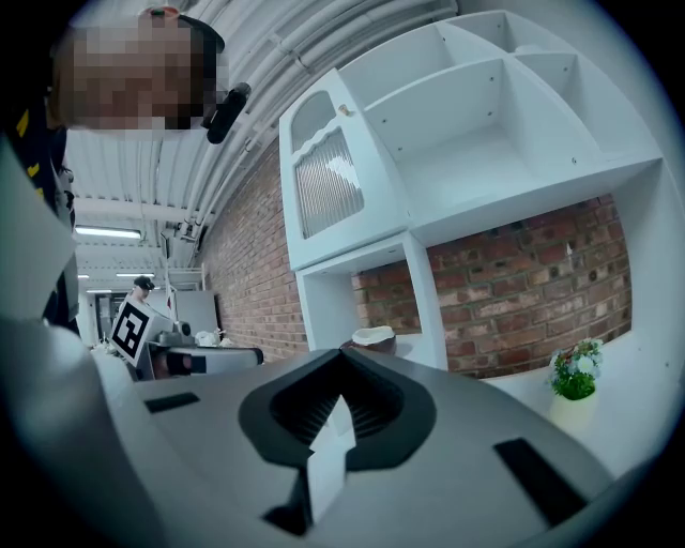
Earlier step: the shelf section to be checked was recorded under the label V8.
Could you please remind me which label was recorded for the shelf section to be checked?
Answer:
It was V8.
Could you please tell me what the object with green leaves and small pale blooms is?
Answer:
It is a small flowering plant in a pale pot.
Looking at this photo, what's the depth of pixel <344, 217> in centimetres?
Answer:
Pixel <344, 217> sits about 31.7 cm away.
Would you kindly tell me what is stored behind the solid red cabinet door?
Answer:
The cabinet door is white, with a ribbed see-through-style panel; its contents aren't clear.
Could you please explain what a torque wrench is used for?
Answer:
A torque wrench is used to tighten bolts or nuts to a specific torque.
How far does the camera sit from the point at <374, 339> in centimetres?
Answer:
About 30.6 cm.
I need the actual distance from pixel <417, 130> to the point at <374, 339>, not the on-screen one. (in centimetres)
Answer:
It's about 57.3 cm.
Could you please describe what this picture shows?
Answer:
A fisheye view from a gripper shows a white shelving unit against a brick wall, with a potted plant on the right and people in a workshop-like room on the left.
